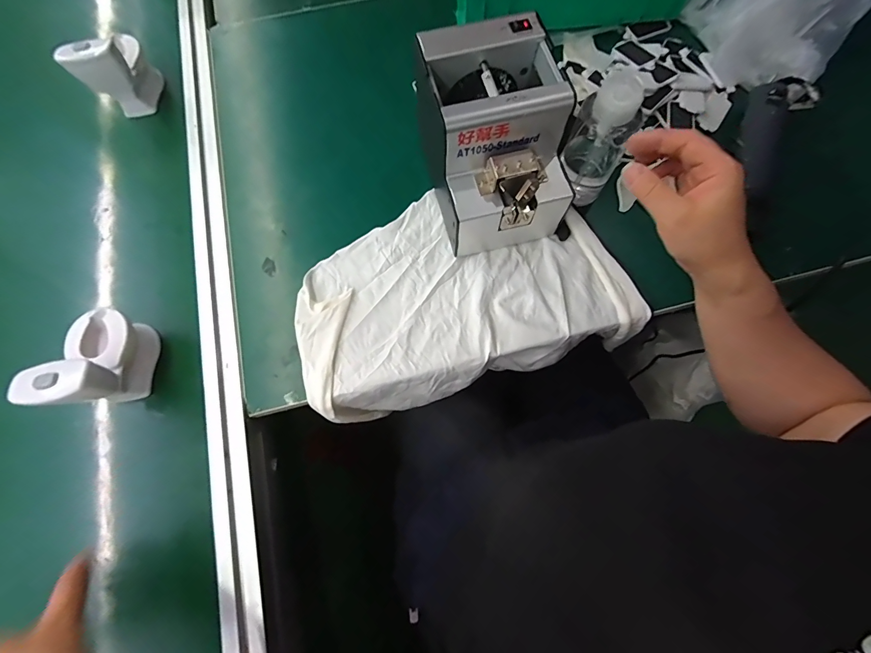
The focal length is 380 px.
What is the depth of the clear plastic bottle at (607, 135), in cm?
41.5
